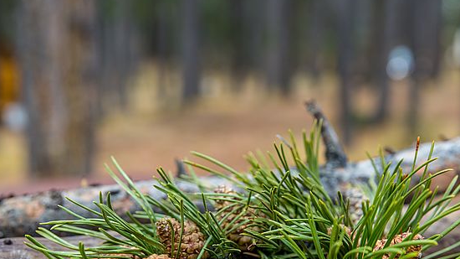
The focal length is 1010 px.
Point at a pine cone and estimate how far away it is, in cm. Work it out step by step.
Location: (236, 219)
Endpoints: (220, 185), (250, 249)
Span in the image = sqrt((250 - 220)**2 + (249 - 185)**2) = 71 px
Actual span ~ 4.6 cm
Distance = focal length * actual span / span in the image = 1010 * 4.6 / 71 = 65.4 cm
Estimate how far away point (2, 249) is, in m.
0.70
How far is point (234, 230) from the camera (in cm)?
65.1
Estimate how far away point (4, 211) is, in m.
0.80
